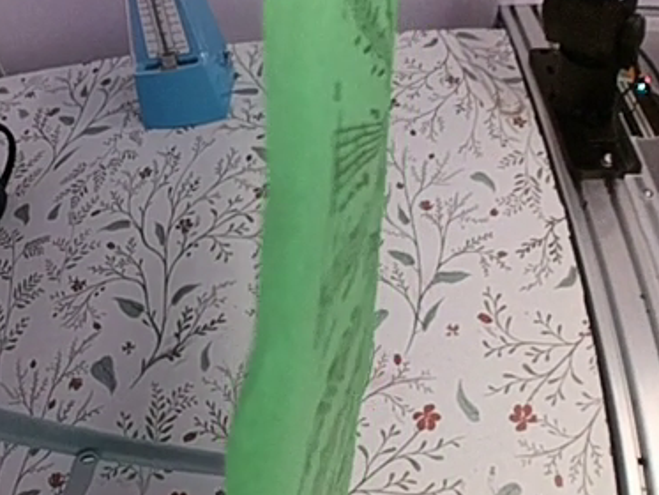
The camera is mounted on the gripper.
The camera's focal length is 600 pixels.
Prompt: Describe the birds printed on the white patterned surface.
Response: No birds are visible; it's printed with flowers and leaves.

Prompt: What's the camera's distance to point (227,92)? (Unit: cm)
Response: Around 61.3 centimeters.

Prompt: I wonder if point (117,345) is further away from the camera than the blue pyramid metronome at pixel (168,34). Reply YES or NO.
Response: NO.

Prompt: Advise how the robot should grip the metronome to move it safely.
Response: Gently by its sides, keeping it upright.

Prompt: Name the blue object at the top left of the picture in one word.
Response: Metronome

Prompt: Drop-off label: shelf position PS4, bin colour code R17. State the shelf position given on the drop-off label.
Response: The shelf position is PS4.

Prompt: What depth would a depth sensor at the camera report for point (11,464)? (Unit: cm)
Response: Point (11,464) sits about 37.6 centimeters away.

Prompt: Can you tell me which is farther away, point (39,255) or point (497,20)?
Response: I'd go with point (497,20).

